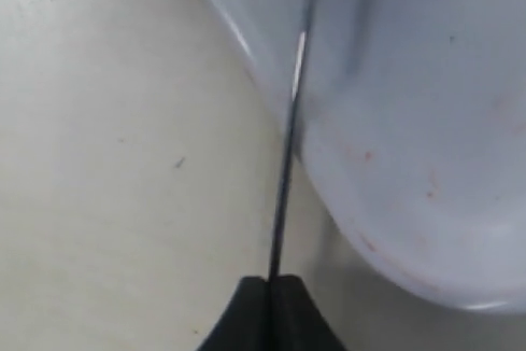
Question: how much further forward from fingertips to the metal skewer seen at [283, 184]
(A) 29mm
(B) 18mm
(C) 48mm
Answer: B

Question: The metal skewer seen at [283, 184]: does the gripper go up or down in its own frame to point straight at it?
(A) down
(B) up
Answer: B

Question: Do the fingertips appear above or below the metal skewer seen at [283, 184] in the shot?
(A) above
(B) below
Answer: B

